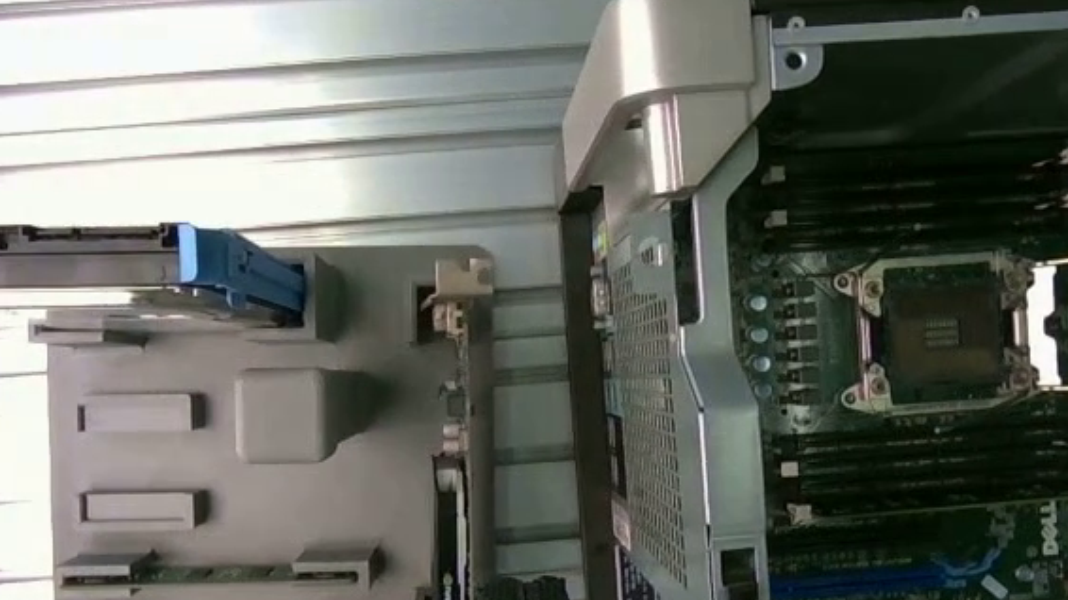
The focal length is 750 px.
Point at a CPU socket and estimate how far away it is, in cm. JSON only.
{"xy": [942, 329], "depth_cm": 35.3}
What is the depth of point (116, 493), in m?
0.353
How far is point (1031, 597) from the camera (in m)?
0.358
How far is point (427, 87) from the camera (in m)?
0.367
